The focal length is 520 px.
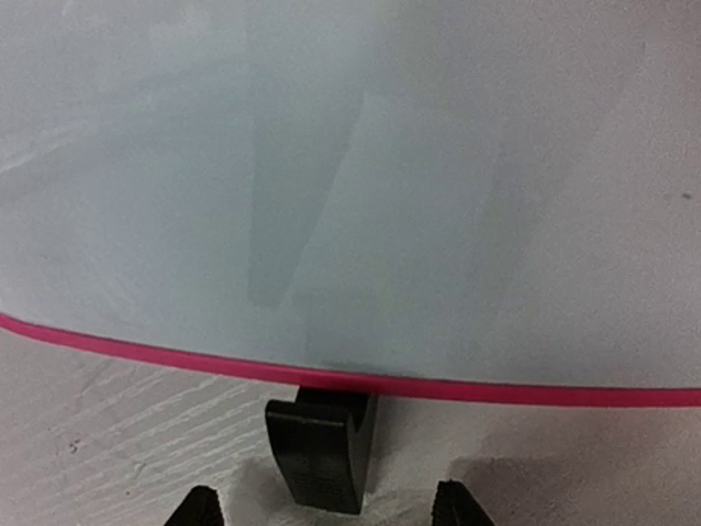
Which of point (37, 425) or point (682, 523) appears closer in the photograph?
point (682, 523)

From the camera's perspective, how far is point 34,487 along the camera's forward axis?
110mm

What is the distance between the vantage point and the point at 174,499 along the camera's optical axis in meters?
0.106

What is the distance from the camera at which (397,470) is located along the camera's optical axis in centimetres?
10.3

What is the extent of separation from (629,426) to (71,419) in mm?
131

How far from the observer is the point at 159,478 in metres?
0.108

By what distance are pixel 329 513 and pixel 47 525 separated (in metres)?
0.074

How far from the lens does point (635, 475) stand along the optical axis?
9.5 centimetres

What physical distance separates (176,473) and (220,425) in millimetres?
16

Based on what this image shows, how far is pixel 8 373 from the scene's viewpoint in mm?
120

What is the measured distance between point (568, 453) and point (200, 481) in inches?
3.15

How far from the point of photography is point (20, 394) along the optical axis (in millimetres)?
118

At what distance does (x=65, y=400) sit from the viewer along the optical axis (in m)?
0.116

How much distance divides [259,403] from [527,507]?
0.062 m

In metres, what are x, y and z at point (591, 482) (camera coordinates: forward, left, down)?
(0.096, -0.051, 0.047)

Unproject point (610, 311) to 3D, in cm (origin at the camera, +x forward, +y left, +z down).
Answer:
(7.5, -4.1, 0.8)

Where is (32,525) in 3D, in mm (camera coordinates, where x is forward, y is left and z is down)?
(107, 82, 69)

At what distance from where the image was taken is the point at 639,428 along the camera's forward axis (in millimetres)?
98

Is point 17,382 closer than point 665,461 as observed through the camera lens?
No
